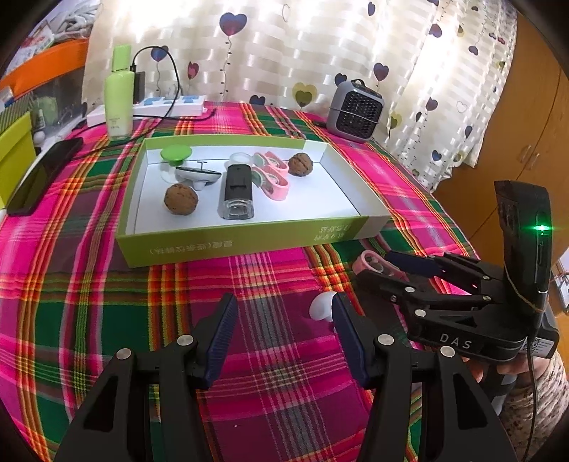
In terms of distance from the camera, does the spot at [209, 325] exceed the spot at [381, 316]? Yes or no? No.
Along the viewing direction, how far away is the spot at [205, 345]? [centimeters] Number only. 7.3
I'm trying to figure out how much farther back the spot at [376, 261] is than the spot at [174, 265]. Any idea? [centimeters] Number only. 3.5
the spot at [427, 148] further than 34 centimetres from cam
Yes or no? Yes.
